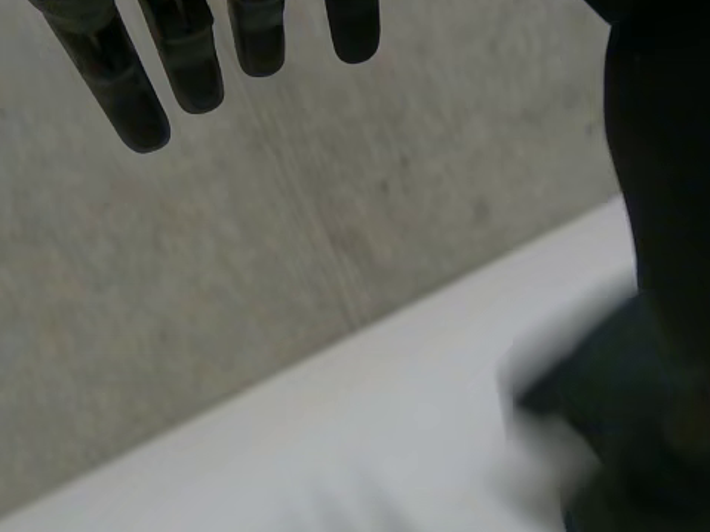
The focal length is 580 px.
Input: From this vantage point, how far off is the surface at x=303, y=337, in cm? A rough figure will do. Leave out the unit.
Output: 70
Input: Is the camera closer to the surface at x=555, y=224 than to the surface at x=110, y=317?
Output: No.
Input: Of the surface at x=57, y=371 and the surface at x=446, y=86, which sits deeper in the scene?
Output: surface at x=446, y=86
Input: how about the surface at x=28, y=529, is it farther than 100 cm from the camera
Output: No.
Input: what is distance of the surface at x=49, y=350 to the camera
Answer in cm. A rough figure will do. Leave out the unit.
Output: 62
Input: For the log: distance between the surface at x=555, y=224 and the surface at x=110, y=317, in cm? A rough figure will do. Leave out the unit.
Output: 58
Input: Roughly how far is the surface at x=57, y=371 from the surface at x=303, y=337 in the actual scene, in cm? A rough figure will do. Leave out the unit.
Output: 27
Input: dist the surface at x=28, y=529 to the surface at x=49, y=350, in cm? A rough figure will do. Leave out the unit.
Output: 18
